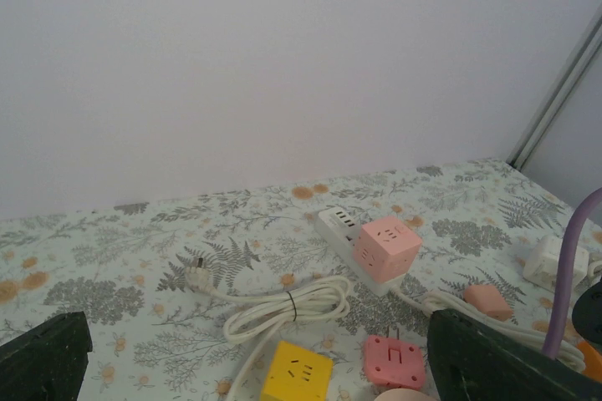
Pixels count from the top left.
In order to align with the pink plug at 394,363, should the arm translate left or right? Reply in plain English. Horizontally, the pink plug at 394,363 is offset from the gripper to the right.
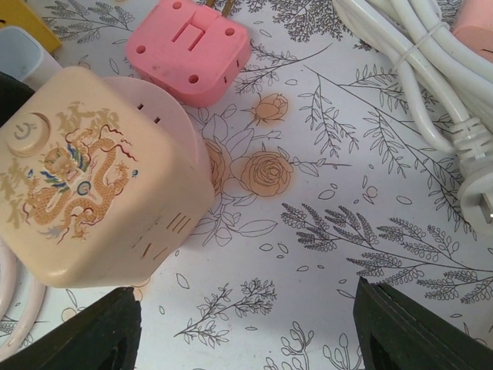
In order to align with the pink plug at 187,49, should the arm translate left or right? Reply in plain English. Horizontally, the pink plug at 187,49 is offset from the gripper to the left.
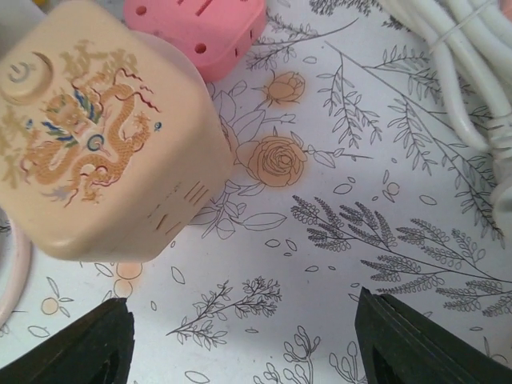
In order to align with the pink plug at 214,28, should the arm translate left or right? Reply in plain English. Horizontally, the pink plug at 214,28 is offset from the gripper to the left.
